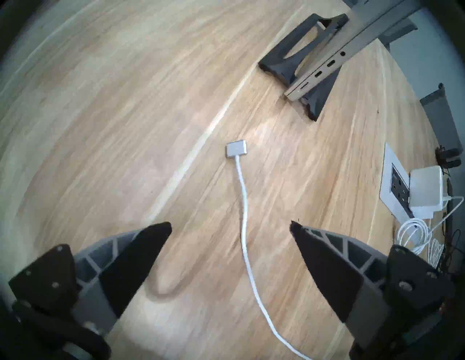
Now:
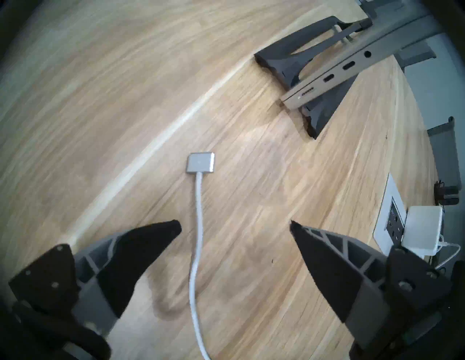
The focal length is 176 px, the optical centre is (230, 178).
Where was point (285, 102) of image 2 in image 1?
[288, 96]
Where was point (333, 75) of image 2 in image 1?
[321, 72]
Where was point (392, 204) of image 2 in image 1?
[393, 169]
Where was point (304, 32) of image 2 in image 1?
[293, 35]
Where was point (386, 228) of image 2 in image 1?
[391, 190]
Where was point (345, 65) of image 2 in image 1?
[328, 63]
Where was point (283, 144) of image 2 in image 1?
[291, 129]
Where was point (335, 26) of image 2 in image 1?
[317, 23]
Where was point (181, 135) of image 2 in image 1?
[217, 131]
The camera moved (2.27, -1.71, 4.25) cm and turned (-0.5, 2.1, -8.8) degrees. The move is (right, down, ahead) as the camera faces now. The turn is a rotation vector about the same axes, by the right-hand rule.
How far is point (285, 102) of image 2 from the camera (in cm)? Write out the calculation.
In image 1: (288, 96)
Lens distortion: small
With the camera's turn undone = (288, 96) rotated by (0.5, -2.1, 8.8) degrees = (293, 104)
Disparity in x = 293 - 285 = 8 px, too small to triangulate
Depth: about 13.6 cm
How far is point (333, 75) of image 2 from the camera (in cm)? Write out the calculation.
In image 1: (321, 72)
Lens distortion: too large to triangulate
Depth: about 9.8 cm
